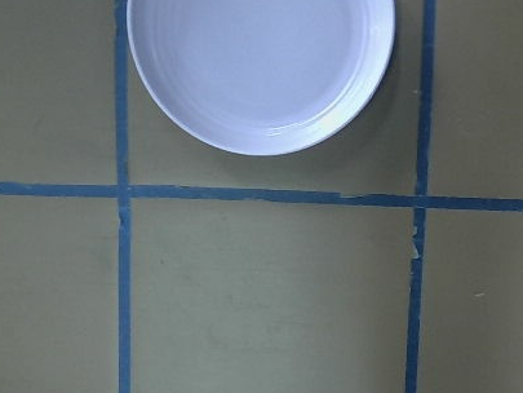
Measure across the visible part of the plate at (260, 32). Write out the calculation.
Physical span ~ 19.7 cm
Edges: (131, 43), (391, 43)
Apparent span = 391 - 131 = 260 px
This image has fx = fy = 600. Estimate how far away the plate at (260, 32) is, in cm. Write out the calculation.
Distance from the camera = focal length * physical span / apparent span = 600 * 19.7 / 260 = 45.5 cm
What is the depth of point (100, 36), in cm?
48.1
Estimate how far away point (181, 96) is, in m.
0.469
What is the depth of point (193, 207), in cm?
49.3
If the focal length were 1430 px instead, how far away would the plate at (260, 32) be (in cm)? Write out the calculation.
Distance from the camera = focal length * physical span / apparent span = 1430 * 19.7 / 260 = 108.3 cm
